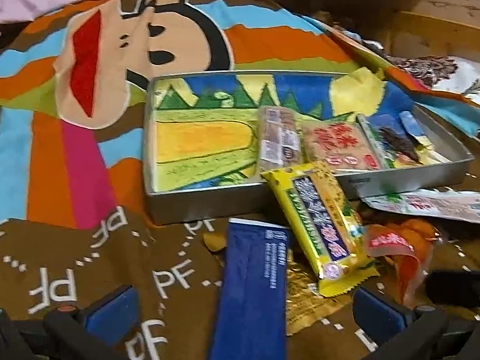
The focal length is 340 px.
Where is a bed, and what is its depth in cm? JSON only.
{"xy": [16, 264], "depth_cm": 17.2}
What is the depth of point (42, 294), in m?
0.162
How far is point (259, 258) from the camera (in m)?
0.211
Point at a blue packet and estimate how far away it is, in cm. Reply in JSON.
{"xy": [252, 300], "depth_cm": 18.0}
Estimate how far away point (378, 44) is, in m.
0.669
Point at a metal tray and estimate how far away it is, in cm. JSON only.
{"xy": [199, 206], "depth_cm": 27.1}
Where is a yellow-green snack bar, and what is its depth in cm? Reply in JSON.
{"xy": [323, 224], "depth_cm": 23.7}
